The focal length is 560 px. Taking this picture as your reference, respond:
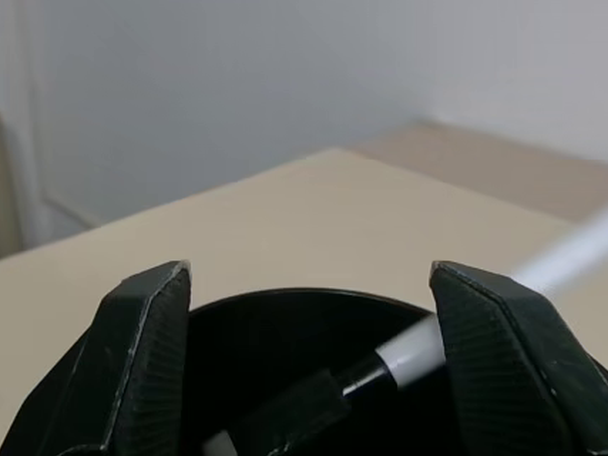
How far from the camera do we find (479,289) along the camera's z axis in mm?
84

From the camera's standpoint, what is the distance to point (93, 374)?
0.207 feet

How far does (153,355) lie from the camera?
0.235 feet

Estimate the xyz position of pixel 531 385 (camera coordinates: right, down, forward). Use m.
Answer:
(0.026, 0.018, 0.067)

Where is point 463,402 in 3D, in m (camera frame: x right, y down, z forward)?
(0.024, 0.027, 0.087)

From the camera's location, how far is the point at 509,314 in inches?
2.97

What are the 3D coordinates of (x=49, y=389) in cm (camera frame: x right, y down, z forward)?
(-3.1, 1.9, 6.5)

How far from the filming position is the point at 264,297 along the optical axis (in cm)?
17.8

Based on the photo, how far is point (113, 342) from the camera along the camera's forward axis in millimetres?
67

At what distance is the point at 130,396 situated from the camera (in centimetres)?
6.2

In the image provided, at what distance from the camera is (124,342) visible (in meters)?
0.067

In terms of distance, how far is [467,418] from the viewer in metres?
0.086
